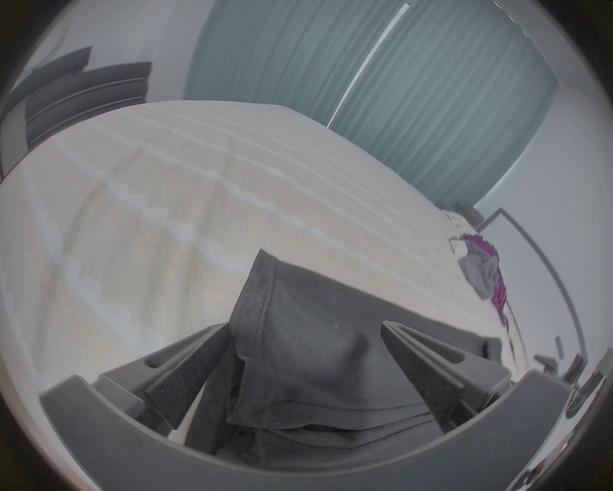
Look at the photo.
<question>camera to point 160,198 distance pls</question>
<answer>approx. 11.4 centimeters</answer>
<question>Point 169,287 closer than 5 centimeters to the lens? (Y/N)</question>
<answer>N</answer>
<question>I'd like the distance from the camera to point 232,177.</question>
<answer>approx. 17.5 centimeters</answer>
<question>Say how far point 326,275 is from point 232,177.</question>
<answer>approx. 15.1 centimeters</answer>
